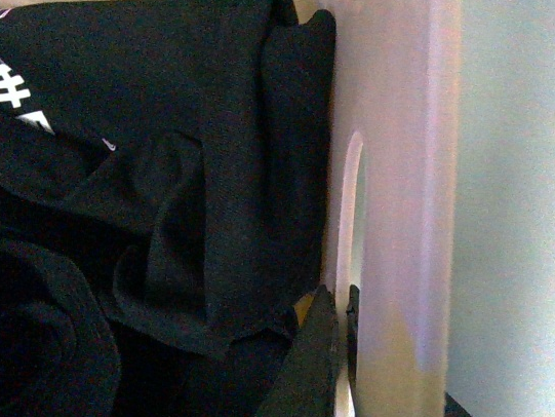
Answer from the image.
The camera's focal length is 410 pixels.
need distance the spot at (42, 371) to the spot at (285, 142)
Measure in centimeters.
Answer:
15.9 cm
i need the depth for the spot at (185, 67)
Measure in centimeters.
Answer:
16.4 cm
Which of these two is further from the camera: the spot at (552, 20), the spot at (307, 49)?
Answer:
The spot at (552, 20)
